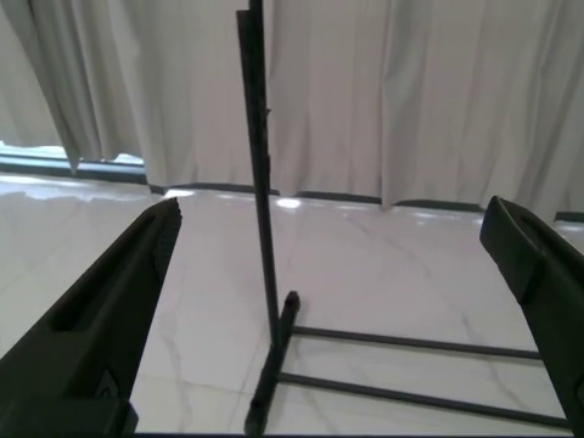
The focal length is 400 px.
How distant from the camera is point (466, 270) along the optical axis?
1.22 m

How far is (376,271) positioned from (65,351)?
1.16 metres

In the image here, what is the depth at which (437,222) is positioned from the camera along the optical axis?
1454 mm

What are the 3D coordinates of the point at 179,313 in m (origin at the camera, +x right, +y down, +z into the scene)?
(-0.307, 0.260, 1.090)

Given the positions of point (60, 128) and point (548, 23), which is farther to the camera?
point (60, 128)

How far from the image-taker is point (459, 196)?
1.49 meters

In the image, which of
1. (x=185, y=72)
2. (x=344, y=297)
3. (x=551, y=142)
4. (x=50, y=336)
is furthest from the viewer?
(x=185, y=72)

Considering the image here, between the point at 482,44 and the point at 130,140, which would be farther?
the point at 130,140

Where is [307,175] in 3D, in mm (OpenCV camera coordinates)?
(65, -174, 1595)

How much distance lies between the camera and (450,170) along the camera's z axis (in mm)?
1476

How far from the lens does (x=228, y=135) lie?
1577 millimetres

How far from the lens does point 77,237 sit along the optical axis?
54.81 inches

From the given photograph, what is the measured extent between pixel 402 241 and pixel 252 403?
2.541 feet

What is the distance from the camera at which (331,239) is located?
4.522ft

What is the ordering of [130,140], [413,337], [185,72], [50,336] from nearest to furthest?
1. [50,336]
2. [413,337]
3. [185,72]
4. [130,140]

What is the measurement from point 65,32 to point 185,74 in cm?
45.8

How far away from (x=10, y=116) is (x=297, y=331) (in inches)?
64.54

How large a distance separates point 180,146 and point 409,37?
951 mm

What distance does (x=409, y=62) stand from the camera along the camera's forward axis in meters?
1.33

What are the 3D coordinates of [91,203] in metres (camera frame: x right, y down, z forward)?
(-0.798, -0.060, 1.591)

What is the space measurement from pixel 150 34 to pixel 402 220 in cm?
112.6

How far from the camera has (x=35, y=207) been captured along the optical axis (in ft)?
5.14

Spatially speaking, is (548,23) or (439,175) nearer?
(548,23)
